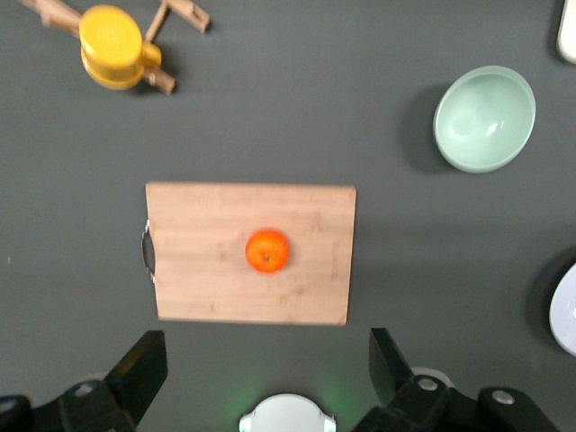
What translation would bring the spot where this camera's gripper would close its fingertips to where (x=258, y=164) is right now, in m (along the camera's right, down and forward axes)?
(-0.040, -0.149, 0.383)

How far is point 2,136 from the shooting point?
1.776ft

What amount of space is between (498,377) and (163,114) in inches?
29.41

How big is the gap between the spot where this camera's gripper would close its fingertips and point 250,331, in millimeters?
487

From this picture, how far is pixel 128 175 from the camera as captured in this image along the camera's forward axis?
55.5 centimetres

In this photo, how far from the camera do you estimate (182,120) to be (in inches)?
20.91

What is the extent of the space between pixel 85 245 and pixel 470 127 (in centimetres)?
64.6

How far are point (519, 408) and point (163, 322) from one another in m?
0.621

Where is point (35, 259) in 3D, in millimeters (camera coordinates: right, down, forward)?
(-440, 69, 596)

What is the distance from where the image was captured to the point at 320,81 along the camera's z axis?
51.3cm

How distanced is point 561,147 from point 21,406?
2.220 feet

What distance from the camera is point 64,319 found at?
0.626 metres

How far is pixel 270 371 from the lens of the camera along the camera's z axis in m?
0.648

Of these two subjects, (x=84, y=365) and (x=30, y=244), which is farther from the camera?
(x=84, y=365)

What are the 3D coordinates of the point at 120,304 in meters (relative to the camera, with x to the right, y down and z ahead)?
(-0.303, 0.151, 0.616)

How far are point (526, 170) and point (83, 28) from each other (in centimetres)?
64.0

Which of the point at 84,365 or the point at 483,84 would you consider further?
the point at 84,365

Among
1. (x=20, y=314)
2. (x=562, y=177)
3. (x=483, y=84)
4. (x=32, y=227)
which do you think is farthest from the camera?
(x=20, y=314)

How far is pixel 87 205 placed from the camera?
569 millimetres

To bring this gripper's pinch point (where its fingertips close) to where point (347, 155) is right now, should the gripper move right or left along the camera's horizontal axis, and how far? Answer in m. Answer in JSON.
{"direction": "right", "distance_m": 0.099}

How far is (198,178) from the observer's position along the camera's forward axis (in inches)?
21.82

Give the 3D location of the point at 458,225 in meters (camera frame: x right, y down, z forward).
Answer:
(0.274, 0.009, 0.568)

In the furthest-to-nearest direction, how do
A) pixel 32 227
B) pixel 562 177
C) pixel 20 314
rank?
pixel 20 314
pixel 32 227
pixel 562 177

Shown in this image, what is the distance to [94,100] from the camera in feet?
1.723

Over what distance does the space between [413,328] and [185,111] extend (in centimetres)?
53.0

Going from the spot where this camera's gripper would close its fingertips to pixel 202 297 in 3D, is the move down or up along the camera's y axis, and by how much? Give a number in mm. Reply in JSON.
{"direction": "down", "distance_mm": 71}

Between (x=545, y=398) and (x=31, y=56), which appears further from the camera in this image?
(x=545, y=398)
